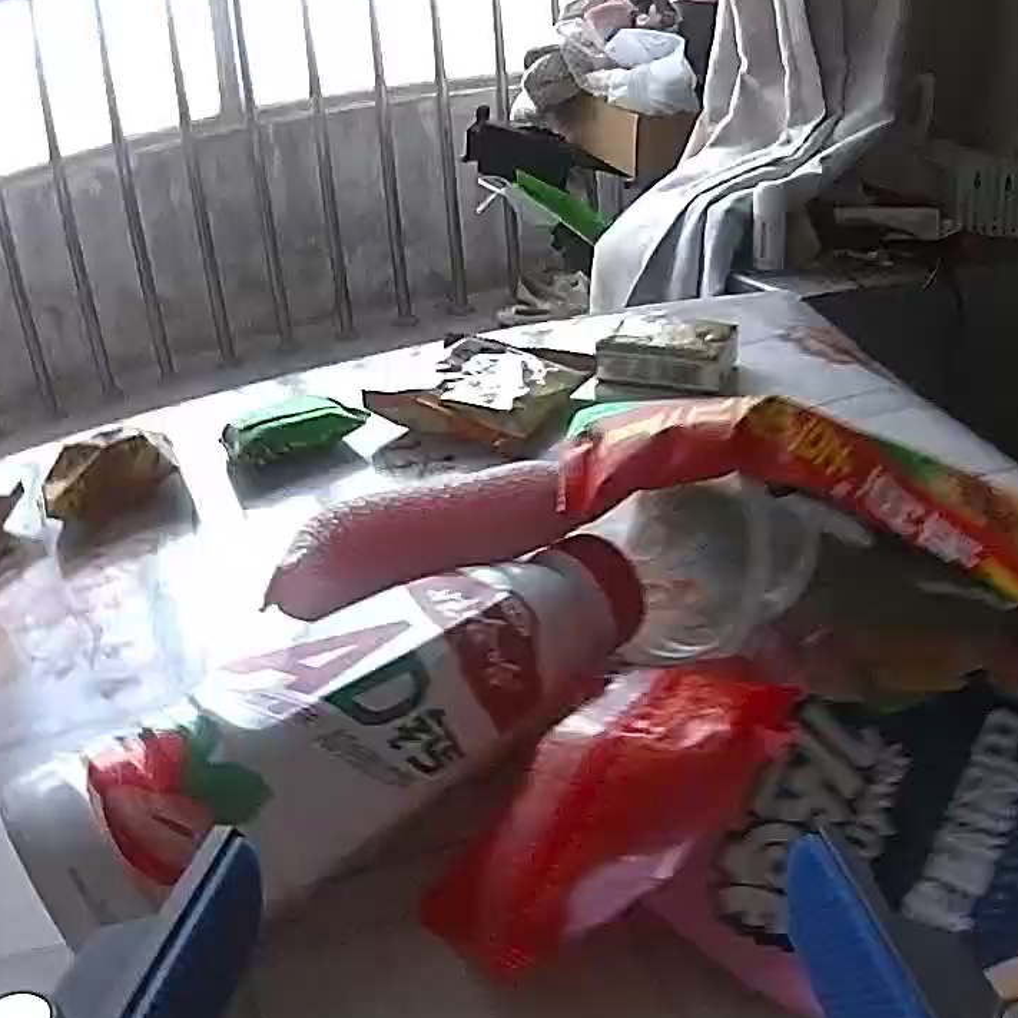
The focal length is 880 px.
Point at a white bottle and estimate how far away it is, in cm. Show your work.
Location: (317, 745)
Opposite edges: (288, 644), (388, 828)
Size in pixels = sqrt((388 - 288)^2 + (828 - 644)^2) = 209 px
True size: about 5.3 cm
Distance from the camera = focal length * true size / size in pixels = 880 * 5.3 / 209 = 22.3 cm
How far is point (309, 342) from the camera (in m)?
2.02
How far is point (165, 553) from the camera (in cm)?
38.9
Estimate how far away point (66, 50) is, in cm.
140.1
